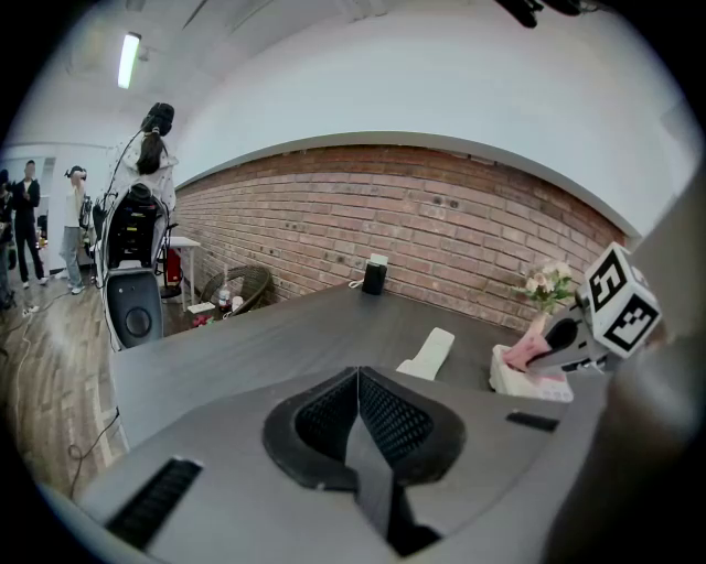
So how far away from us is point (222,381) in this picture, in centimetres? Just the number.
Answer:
14.8
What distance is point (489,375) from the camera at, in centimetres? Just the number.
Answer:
25.5
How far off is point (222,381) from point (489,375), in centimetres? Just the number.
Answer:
44.5
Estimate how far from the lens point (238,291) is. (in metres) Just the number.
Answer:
1.071
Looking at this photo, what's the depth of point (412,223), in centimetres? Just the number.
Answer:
67.9
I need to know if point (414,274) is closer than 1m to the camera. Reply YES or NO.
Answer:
YES
